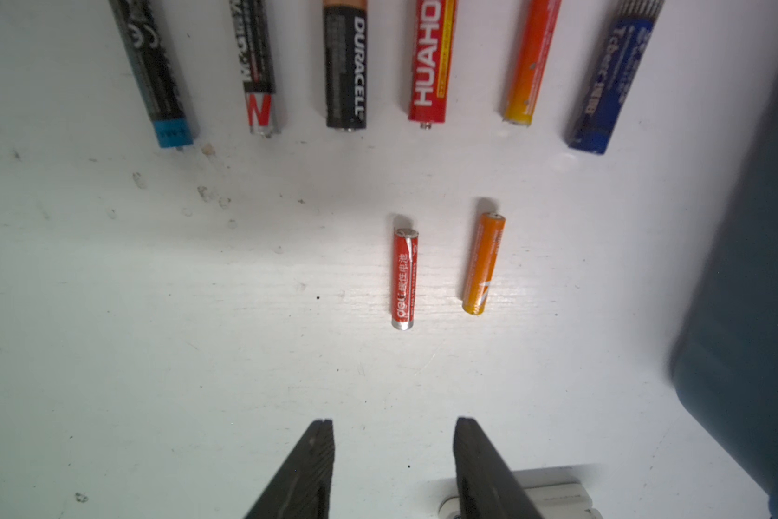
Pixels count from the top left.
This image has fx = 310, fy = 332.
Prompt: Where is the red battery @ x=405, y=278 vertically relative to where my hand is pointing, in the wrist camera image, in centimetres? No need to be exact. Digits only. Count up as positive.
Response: 2

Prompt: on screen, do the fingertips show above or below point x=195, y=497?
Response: above

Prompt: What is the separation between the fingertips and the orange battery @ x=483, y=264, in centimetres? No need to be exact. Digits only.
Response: 7

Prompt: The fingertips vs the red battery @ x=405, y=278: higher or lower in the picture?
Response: lower

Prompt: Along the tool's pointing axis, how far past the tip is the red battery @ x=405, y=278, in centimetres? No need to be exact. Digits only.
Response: 5

